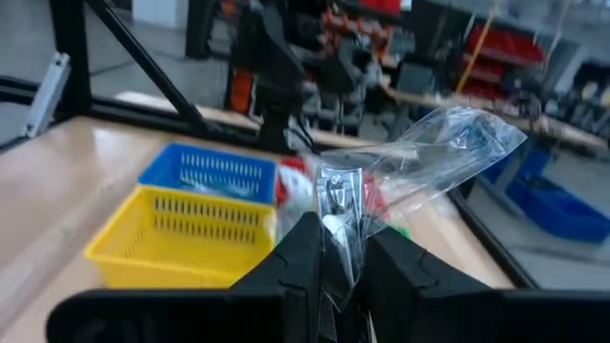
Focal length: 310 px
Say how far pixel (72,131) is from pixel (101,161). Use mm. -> 119
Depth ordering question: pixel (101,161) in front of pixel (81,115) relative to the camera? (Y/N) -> Y.
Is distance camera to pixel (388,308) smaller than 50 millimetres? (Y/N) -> N.
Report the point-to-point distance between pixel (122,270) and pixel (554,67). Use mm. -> 5752
